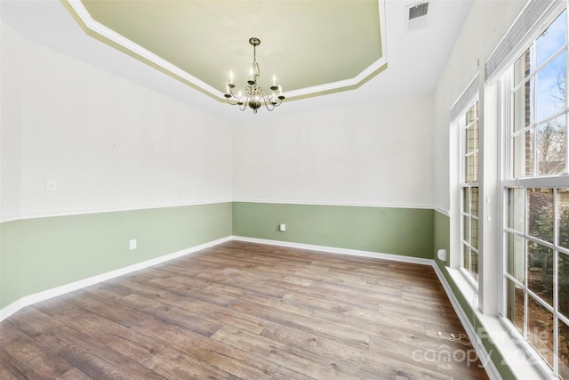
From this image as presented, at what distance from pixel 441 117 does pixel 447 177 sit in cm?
84

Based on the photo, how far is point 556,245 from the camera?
1016 millimetres

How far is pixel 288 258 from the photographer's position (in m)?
3.78

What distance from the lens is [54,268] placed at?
8.11ft

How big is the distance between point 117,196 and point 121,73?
63.0 inches

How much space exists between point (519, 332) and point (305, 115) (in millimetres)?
3897

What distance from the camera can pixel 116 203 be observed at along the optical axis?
119 inches

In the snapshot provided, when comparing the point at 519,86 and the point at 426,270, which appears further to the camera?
the point at 426,270

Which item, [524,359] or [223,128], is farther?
[223,128]

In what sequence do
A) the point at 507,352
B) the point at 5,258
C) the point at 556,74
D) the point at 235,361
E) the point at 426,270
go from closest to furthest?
the point at 556,74 < the point at 507,352 < the point at 235,361 < the point at 5,258 < the point at 426,270

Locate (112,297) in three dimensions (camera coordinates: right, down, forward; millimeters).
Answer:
(-1845, 1154, 2432)

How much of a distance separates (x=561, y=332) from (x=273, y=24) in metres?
2.83

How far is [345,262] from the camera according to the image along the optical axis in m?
3.54

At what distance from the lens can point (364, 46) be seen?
2.52m

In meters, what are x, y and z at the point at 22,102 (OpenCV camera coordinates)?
(-2.58, -0.86, 2.24)

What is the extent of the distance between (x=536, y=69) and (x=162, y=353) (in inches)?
111

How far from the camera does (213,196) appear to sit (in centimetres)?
461

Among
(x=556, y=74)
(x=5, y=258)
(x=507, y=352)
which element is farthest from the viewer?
(x=5, y=258)

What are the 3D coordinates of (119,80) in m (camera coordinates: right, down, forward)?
(-2.21, -1.46, 3.04)

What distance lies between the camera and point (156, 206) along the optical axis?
3.51 m

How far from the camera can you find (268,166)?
15.5 feet

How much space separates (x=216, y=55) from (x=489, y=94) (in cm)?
265

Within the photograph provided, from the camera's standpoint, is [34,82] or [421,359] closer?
[421,359]
